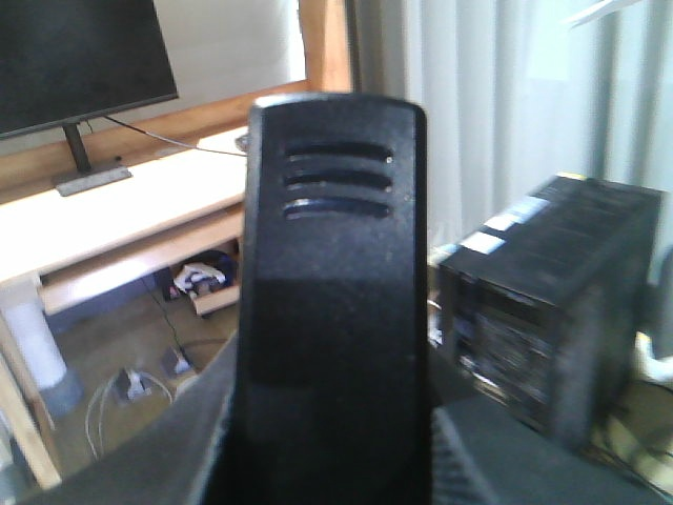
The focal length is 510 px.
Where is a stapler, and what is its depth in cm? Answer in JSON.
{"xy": [331, 295], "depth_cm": 9.3}
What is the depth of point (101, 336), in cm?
193.2
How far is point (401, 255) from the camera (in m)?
0.097
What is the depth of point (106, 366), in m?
1.772
